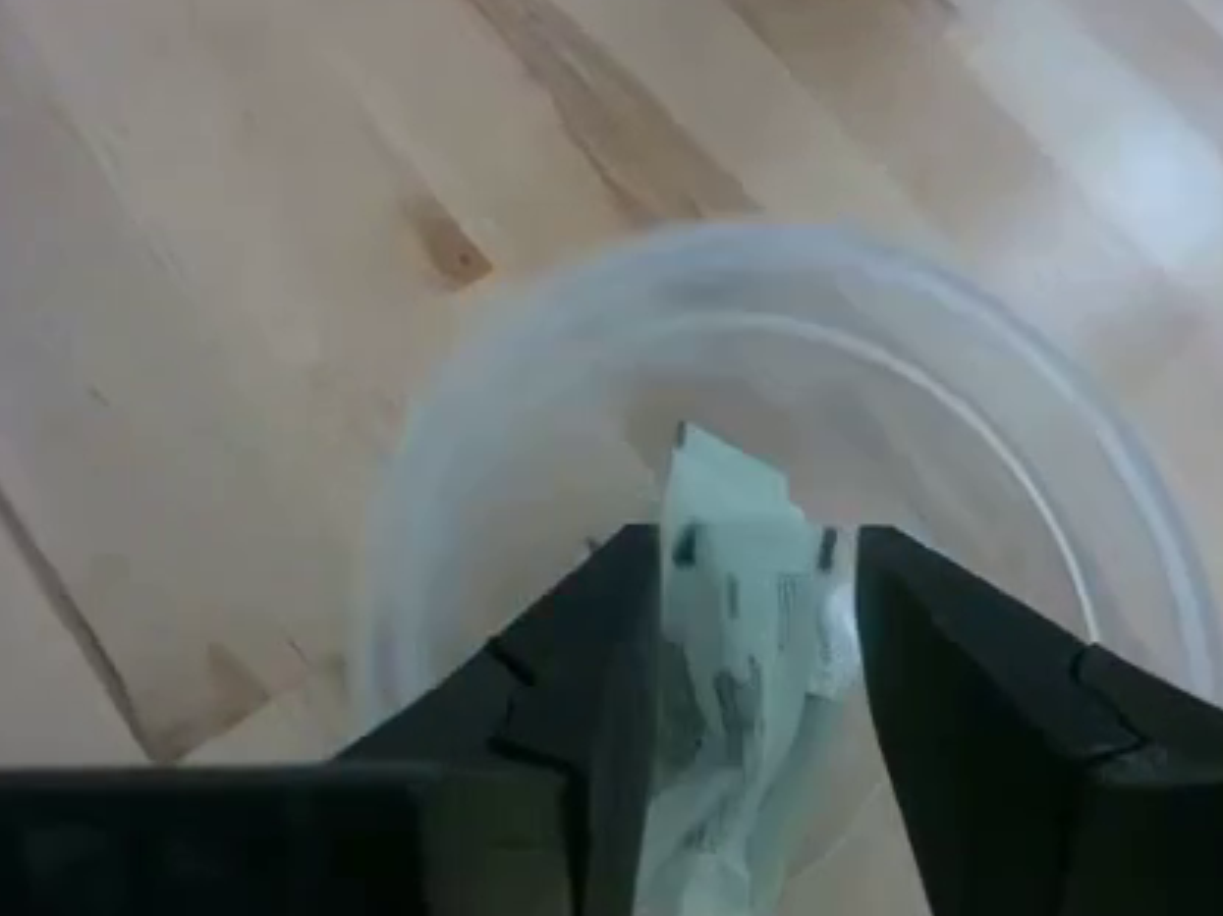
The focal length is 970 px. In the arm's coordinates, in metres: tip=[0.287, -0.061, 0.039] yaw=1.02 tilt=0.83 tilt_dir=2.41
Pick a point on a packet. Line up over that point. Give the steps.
Packet: pixel (735, 590)
Where the gripper would land: (752, 609)
Gap right in the image ~ -0.002 m
Gap up in the image ~ 0.002 m
Image right, in the arm's axes = (cos(yaw), sin(yaw)) = (cos(1.02), sin(1.02)) = (0.523, 0.852)
Image up, in the arm's axes = (-sin(yaw), cos(yaw)) = (-0.852, 0.523)
Move = gap right * image right + gap up * image up = -0.002 * (0.523, 0.852) + 0.002 * (-0.852, 0.523) = (-0.003, -0.001) m
New position = tip + move = (0.287, -0.061) + (-0.003, -0.001) = (0.284, -0.062) m
Distance to move = sqrt((-0.003)**2 + (-0.001)**2) = 0.003 m
Lined up before moving (within 0.02 m)? 0.003 < 0.02, so yes
